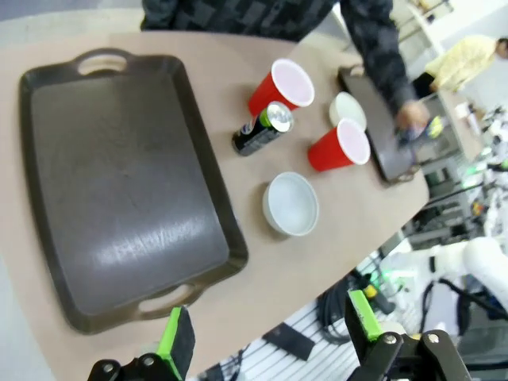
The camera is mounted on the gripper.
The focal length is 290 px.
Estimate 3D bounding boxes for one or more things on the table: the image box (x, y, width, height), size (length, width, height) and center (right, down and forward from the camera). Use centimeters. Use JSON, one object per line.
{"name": "small dark tray", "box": [20, 48, 228, 285], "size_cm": [40.3, 28.3, 2.0], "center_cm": [-18.5, -2.9, 38.2]}
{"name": "black soda can", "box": [232, 102, 62, 54], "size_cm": [5.2, 4.9, 11.3], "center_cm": [0.7, -9.8, 47.9]}
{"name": "white bowl", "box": [263, 172, 56, 65], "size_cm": [11.6, 10.6, 4.4], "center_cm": [5.6, 2.7, 51.4]}

